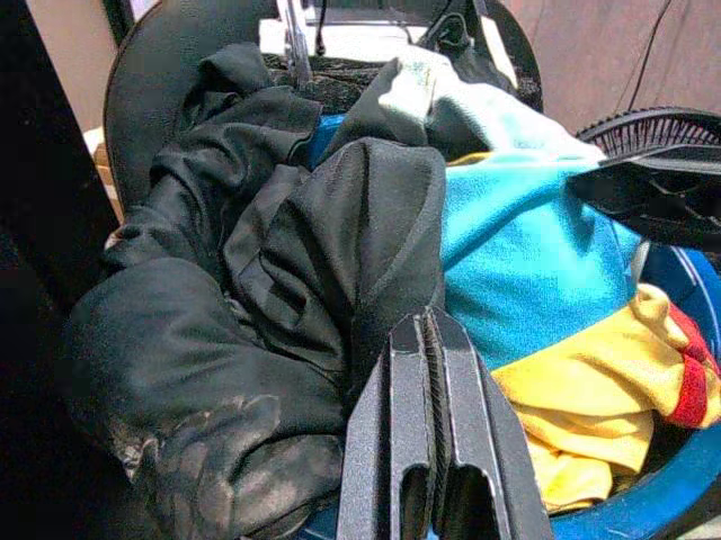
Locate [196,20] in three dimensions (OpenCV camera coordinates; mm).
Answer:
(-121, -184, 329)

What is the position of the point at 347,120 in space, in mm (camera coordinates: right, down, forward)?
(-7, -71, 212)

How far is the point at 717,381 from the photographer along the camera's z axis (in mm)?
174

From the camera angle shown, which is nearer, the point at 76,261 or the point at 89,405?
the point at 89,405

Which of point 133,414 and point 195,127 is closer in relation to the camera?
point 133,414

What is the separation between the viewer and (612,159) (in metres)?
0.144

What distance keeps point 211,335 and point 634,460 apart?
0.175m

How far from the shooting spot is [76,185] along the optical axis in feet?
0.965

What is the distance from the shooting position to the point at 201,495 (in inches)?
5.31

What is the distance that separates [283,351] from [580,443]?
4.94 inches

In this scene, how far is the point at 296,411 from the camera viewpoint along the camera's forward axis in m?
0.159

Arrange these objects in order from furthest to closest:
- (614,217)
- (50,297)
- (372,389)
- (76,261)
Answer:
(76,261), (50,297), (614,217), (372,389)

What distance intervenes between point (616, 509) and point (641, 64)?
790 mm

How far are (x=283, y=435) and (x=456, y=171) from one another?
4.22 inches

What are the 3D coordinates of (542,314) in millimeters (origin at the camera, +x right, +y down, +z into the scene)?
(62, 15, 156)

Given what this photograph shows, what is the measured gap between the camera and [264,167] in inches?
10.79

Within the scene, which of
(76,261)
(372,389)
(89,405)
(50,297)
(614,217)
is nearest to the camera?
(372,389)

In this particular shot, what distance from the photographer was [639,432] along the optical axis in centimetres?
17.9

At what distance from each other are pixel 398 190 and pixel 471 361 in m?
0.085

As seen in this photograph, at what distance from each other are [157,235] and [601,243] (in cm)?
18.6

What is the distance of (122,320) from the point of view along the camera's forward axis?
173 millimetres

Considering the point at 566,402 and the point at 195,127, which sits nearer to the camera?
the point at 566,402

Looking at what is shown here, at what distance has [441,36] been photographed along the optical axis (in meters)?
0.331
